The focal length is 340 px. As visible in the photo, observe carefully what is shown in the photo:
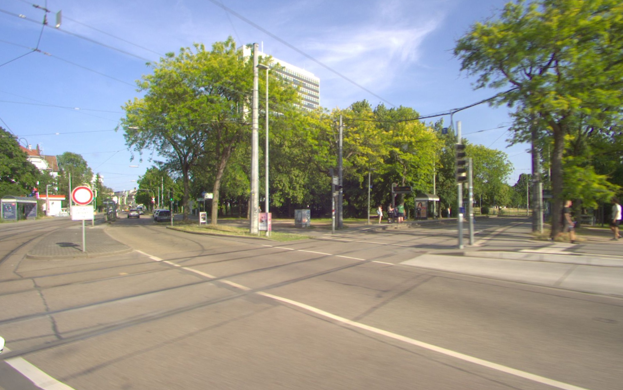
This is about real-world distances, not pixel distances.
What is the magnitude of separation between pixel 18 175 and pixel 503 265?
62055mm

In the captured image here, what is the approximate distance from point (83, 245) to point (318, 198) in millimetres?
36986

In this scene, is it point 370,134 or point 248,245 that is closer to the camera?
point 248,245

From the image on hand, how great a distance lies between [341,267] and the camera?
29.3 feet

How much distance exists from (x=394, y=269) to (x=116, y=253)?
29.0ft

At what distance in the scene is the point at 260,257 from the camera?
35.1ft

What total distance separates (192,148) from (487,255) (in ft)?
92.9

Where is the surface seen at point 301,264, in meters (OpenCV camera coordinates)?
(-0.27, 1.86, 9.36)

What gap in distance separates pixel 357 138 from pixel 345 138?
7.29 ft

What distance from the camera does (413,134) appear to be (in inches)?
1521

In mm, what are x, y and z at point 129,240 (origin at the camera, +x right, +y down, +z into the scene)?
(-9129, 2200, 16862)

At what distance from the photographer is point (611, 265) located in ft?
27.7

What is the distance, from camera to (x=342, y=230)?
24675mm

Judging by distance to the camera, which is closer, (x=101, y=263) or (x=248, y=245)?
(x=101, y=263)

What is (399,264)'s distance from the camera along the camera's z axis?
954 cm

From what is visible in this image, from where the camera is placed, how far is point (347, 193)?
47.8 meters

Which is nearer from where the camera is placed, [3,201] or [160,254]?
[160,254]

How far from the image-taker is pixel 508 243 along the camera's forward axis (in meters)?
14.8

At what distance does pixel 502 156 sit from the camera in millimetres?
65075

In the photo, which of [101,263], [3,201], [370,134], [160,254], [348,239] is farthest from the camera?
[3,201]

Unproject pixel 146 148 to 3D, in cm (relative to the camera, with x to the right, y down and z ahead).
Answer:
(-1567, -420, 3214)

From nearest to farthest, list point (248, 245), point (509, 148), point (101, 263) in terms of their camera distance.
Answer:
point (101, 263) < point (248, 245) < point (509, 148)

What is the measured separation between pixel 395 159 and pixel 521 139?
15585 millimetres
